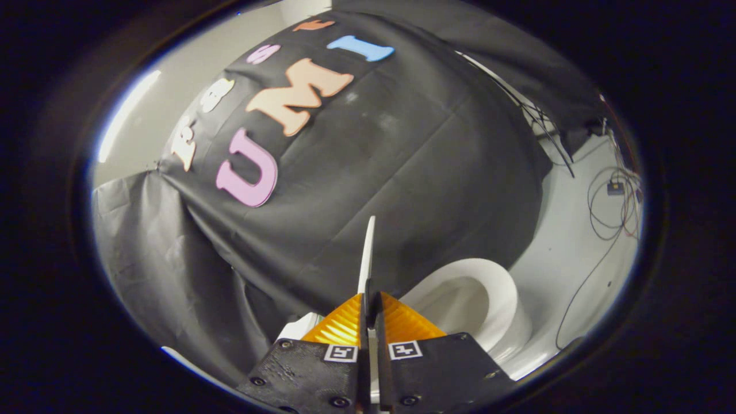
Checking: how far is point (336, 231) from my camera right now, in centimeters?
That's 58.4 cm.
whats closer to the camera point (266, 270) or point (475, 158)
Should be point (475, 158).
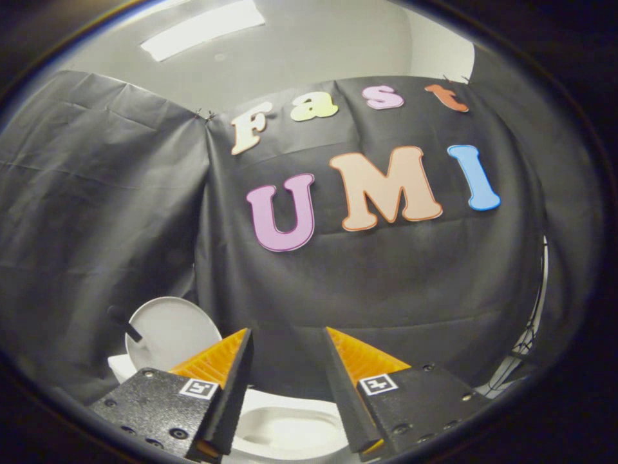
Checking: how far is point (139, 315) from my camera right now, in centimeters?
That's 33.7 cm.
whats closer to the camera point (425, 269) or point (306, 238)
Should be point (425, 269).
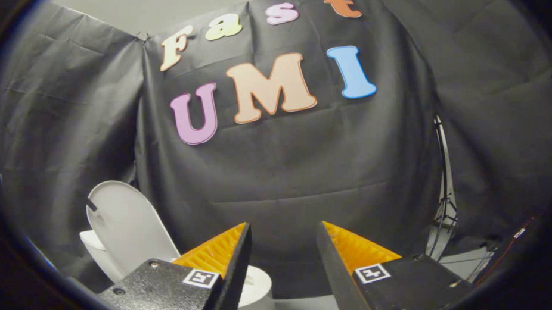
Checking: how far is point (271, 101) from my camera right now, in centimeters?
That's 73.7 cm.
whats closer to the camera point (154, 157) or point (272, 93)
Should be point (272, 93).
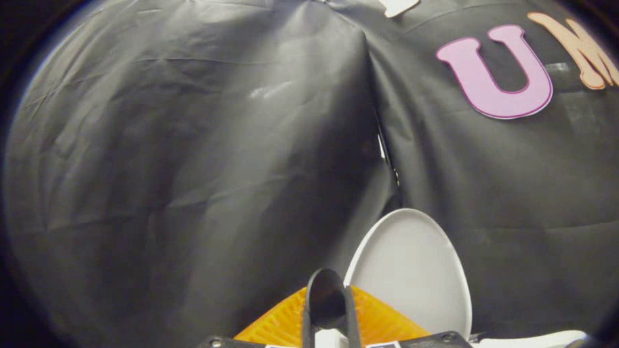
Checking: how far is point (262, 70) from my camera right now, in centimeters?
That's 52.8 cm.
